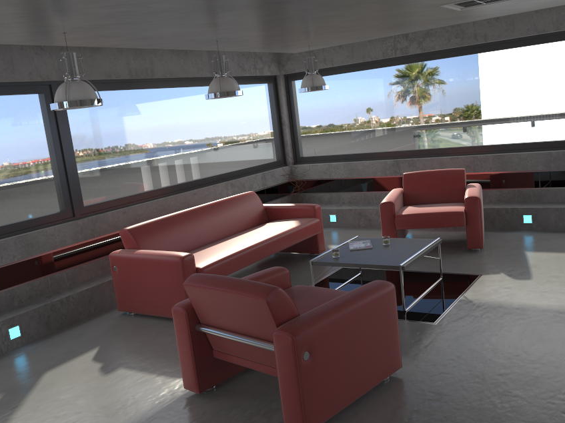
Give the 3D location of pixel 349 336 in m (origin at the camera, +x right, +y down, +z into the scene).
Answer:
(0.41, 0.76, 3.60)

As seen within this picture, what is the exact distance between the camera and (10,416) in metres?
4.15

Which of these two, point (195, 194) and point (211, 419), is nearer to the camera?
point (211, 419)

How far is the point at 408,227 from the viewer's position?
6995mm

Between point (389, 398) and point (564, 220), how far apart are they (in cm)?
470

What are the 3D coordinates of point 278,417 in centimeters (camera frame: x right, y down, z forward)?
(-2, 129, 369)

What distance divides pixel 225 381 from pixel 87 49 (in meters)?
4.16

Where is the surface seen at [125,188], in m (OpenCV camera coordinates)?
(-1.90, -0.27, 7.18)

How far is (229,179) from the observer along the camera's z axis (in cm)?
869

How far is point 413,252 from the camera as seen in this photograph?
5574 mm

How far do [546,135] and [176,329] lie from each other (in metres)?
5.93

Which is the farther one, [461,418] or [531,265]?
[531,265]

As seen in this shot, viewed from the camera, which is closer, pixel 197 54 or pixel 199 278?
pixel 199 278

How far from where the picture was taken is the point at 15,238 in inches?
230

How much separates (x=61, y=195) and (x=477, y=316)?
4425 mm

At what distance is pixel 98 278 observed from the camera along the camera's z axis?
21.5 feet

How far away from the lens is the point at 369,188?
9.18 m

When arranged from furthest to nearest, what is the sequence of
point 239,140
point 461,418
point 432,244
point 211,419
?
point 239,140 → point 432,244 → point 211,419 → point 461,418

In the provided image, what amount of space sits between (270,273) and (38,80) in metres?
3.37

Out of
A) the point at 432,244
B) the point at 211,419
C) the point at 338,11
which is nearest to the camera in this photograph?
the point at 211,419

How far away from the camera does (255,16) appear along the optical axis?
4745mm

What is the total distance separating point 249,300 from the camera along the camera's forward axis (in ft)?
11.4

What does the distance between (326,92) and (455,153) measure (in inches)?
90.9
